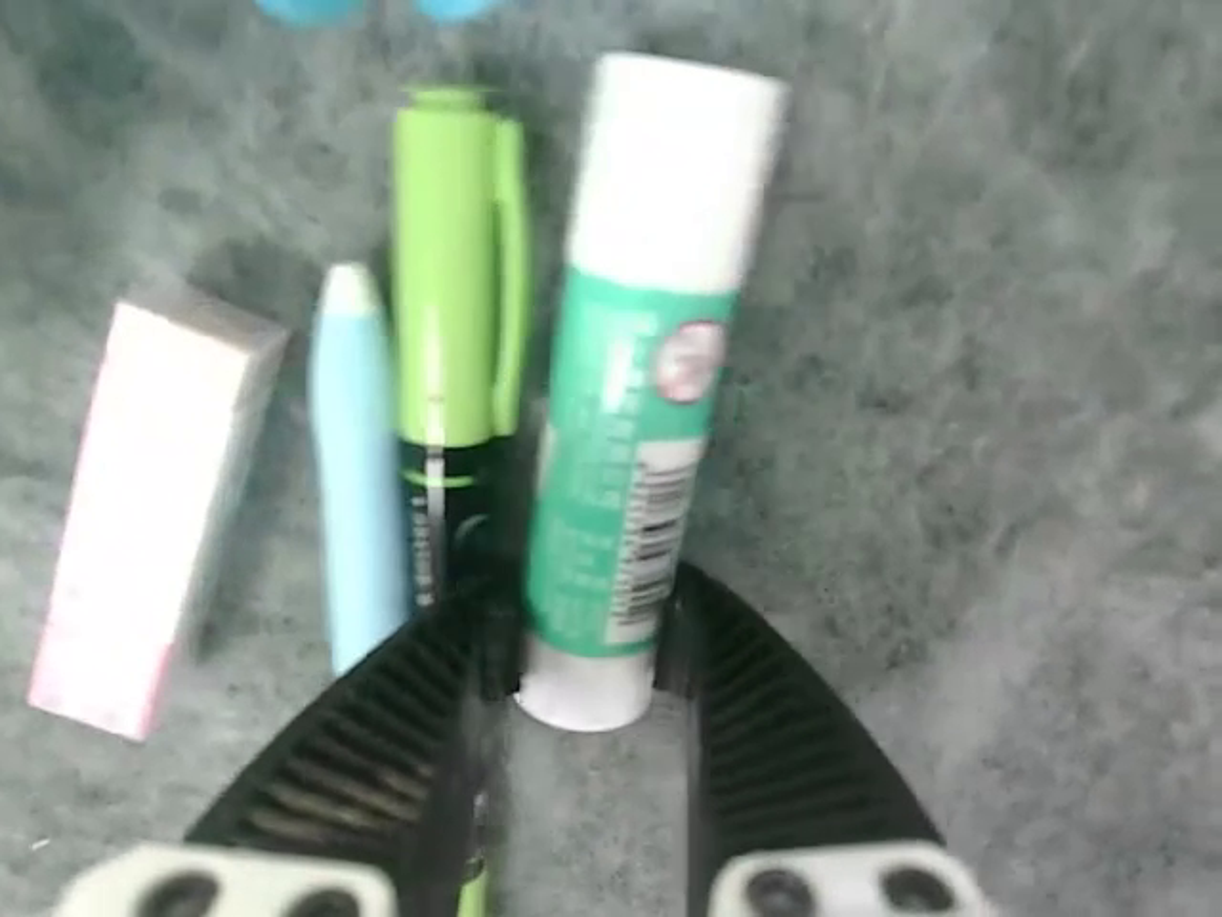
the green-and-white glue stick how wide
In millimeters, please. Just the number.
21
Measure the green-and-white glue stick located at column 640, row 402 to the green pen located at column 453, row 287, straight line. In millimeters, please. Just the number.
26
